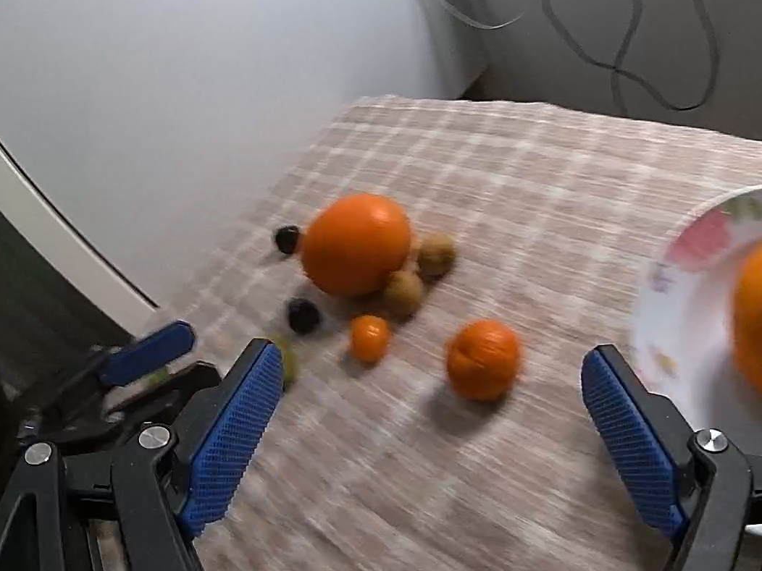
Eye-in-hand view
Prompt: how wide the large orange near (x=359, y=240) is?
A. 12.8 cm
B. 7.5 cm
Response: B

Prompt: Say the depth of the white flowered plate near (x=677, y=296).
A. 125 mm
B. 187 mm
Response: B

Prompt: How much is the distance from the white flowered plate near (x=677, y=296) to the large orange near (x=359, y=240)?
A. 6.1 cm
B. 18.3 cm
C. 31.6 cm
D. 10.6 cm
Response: B

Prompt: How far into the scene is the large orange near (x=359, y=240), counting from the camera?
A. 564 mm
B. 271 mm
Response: B

